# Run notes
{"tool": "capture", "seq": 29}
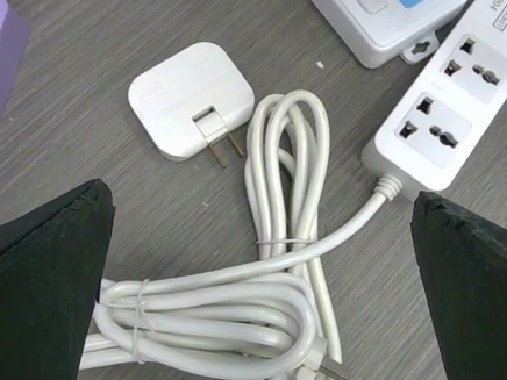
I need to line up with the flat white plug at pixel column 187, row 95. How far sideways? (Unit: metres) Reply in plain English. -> I'd say 0.046 metres to the left.
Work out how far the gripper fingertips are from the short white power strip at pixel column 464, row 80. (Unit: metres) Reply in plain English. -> 0.191 metres away.
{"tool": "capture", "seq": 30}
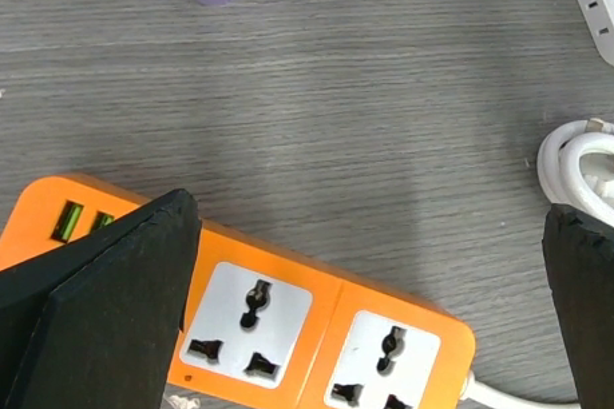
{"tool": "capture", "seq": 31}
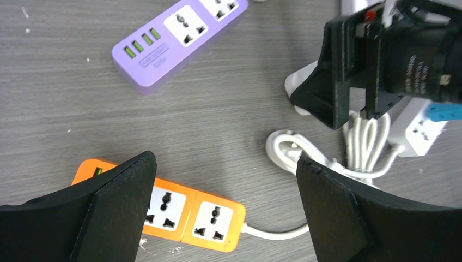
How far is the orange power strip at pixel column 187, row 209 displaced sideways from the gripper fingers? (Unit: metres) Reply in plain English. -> For the orange power strip at pixel column 187, row 209: 0.037 metres to the left.
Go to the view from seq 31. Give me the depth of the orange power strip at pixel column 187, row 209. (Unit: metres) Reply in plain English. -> Roughly 0.220 metres.
